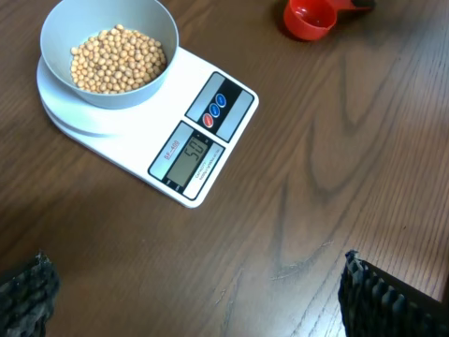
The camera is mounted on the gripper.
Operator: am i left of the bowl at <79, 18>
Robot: no
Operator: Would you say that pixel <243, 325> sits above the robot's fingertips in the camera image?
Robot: No.
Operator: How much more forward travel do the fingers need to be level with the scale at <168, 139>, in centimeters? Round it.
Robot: Approx. 22 centimeters.
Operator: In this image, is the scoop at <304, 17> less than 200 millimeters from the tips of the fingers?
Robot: no
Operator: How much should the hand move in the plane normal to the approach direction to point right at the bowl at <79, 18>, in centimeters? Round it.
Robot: The gripper should go 12 centimeters left and 7 centimeters up.
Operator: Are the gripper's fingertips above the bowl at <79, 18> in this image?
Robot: No.
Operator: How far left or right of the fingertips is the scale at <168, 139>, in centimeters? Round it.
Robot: It comes to 3 centimeters left.
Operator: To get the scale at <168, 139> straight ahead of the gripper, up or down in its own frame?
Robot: Move the gripper down.
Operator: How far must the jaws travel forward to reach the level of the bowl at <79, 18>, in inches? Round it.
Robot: About 10 inches along the axis.
